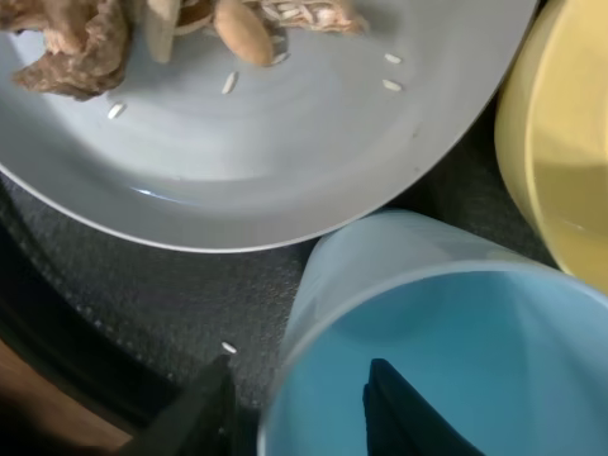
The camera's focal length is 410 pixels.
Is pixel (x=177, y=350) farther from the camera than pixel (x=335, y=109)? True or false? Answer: true
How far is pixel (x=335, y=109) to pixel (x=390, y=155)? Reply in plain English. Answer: The distance from pixel (x=335, y=109) to pixel (x=390, y=155) is 0.024 m.
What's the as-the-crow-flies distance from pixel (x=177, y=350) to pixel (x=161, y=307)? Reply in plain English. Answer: Straight-line distance, pixel (x=177, y=350) to pixel (x=161, y=307): 0.020 m.
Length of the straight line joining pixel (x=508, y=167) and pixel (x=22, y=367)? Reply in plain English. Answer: The distance of pixel (x=508, y=167) from pixel (x=22, y=367) is about 0.205 m.
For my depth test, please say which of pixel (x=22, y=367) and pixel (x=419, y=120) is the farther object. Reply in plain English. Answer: Between pixel (x=22, y=367) and pixel (x=419, y=120), the more distant from the lens is pixel (x=22, y=367).
